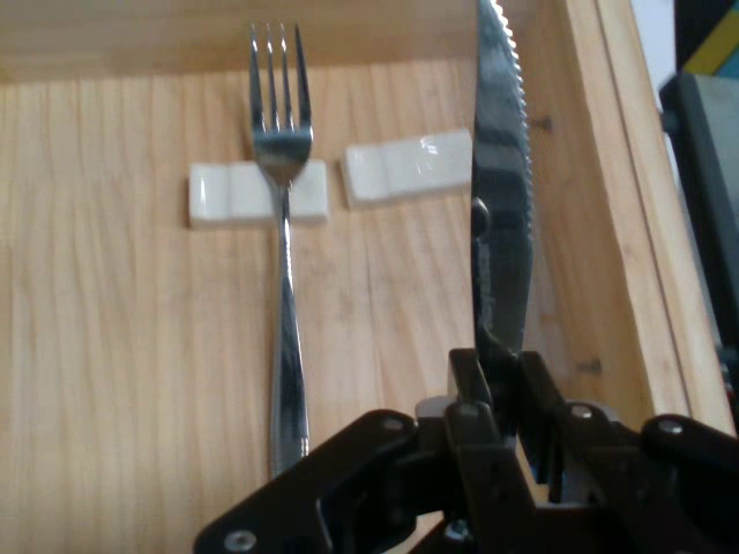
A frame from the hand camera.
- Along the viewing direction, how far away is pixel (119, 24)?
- It's roughly 36.5 centimetres from the lens.
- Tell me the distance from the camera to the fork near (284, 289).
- Depth: 37.1 centimetres.
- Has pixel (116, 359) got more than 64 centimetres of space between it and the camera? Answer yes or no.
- No
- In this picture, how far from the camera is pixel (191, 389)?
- 35.6 centimetres or so.
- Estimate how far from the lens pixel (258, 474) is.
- The camera is 34.6 centimetres from pixel (258, 474).
